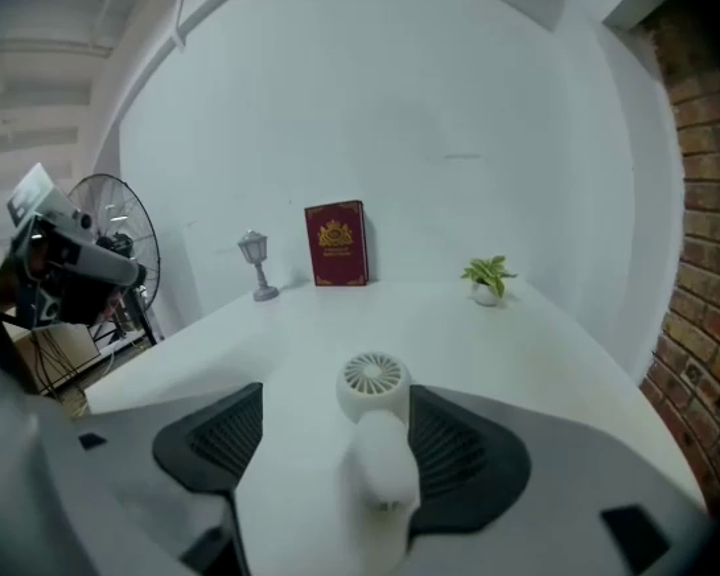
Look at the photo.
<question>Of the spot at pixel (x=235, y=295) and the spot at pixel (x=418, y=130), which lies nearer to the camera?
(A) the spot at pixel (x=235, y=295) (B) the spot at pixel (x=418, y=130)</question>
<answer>(B) the spot at pixel (x=418, y=130)</answer>
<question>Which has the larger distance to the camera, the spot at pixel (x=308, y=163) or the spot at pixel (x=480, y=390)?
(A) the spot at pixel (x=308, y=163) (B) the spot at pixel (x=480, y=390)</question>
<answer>(A) the spot at pixel (x=308, y=163)</answer>
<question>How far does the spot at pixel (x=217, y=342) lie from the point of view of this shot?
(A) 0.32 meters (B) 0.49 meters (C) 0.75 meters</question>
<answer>(A) 0.32 meters</answer>
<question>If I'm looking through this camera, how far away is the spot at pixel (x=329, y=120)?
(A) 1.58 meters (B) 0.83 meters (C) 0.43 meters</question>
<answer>(C) 0.43 meters</answer>
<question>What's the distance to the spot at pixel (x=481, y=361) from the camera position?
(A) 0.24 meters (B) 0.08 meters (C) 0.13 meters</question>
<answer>(A) 0.24 meters</answer>
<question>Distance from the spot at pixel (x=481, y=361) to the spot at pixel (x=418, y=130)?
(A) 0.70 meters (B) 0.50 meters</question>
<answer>(B) 0.50 meters</answer>
